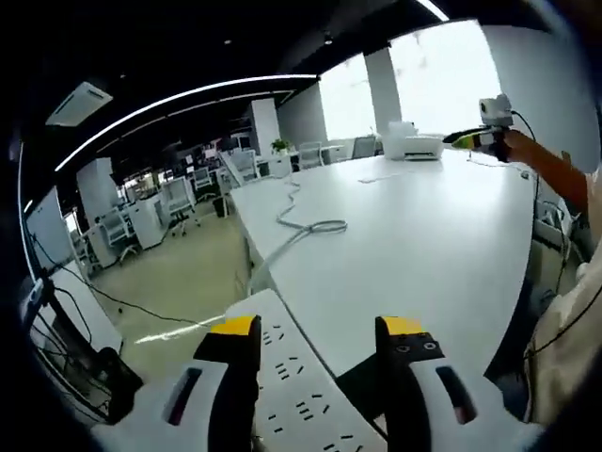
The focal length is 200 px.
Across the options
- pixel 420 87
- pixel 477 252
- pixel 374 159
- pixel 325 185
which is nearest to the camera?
pixel 477 252

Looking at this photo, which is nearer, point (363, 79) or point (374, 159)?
point (374, 159)

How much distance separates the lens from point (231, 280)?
1.53m

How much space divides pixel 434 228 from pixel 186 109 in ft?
17.88

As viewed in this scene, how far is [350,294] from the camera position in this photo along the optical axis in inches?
8.68

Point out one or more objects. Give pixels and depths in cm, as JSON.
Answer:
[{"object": "power strip", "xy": [301, 395], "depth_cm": 10.6}]

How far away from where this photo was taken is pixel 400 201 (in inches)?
18.83

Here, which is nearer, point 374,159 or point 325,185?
point 325,185

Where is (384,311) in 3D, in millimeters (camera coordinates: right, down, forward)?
(74, 90, 187)

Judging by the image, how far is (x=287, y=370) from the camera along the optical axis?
129 mm

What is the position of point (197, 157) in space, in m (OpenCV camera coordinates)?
(-3.389, -1.960, 4.731)

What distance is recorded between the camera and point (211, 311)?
1195mm

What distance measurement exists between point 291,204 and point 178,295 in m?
1.54

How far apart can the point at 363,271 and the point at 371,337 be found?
105 mm

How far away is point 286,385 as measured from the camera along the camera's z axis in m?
0.12

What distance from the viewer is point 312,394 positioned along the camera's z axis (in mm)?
107

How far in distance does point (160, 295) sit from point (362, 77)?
180.81 inches

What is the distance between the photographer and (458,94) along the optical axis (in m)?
1.68
